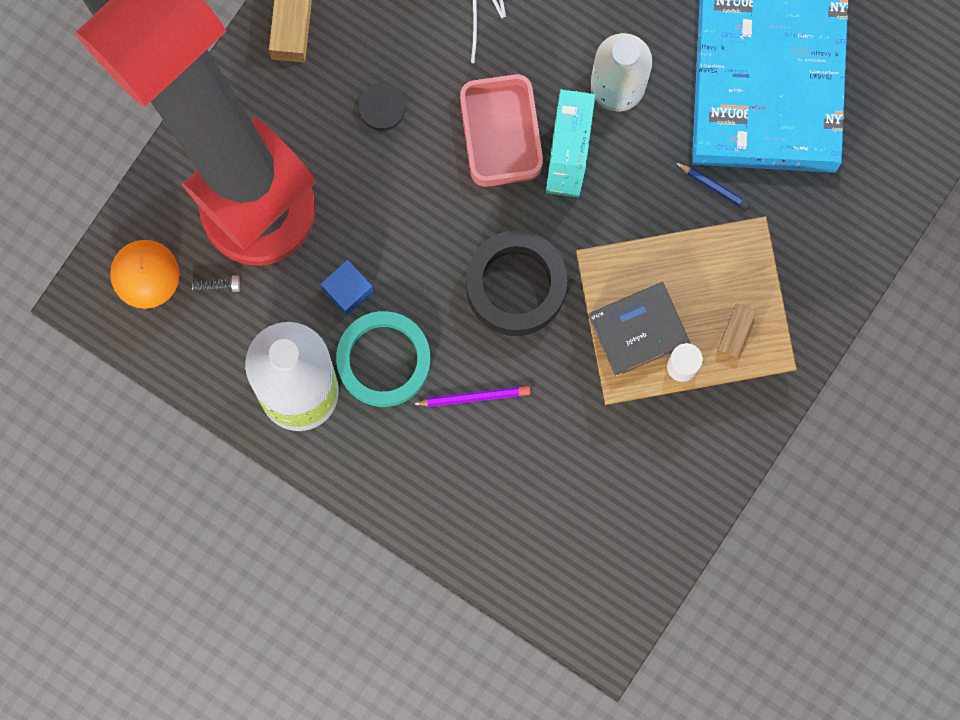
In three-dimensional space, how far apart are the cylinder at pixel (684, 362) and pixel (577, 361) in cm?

17 centimeters

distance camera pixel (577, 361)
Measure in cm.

340 centimeters

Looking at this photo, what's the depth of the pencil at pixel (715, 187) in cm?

342 centimeters

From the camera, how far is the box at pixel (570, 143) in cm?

325 centimeters

